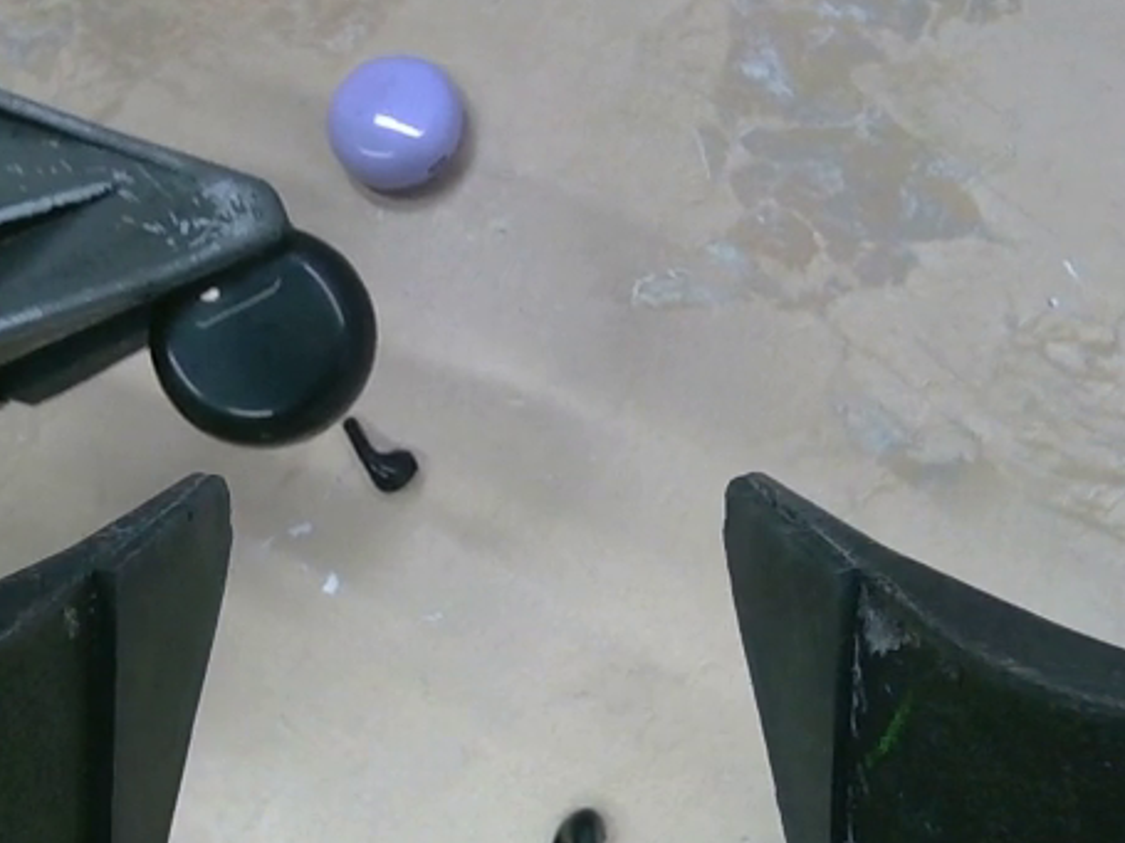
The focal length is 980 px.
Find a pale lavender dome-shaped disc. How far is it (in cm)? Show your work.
Location: (399, 119)
Edge pixels: (327, 124), (463, 124)
Apparent span = 463 - 327 = 136 px
Real span ~ 5.0 cm
Depth = focal length * real span / apparent span = 980 * 5.0 / 136 = 36.0 cm
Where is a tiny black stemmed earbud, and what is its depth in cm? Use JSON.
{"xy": [579, 839], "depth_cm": 28.8}
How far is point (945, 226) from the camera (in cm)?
32.0
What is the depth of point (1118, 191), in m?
0.31
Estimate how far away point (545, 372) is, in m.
0.33
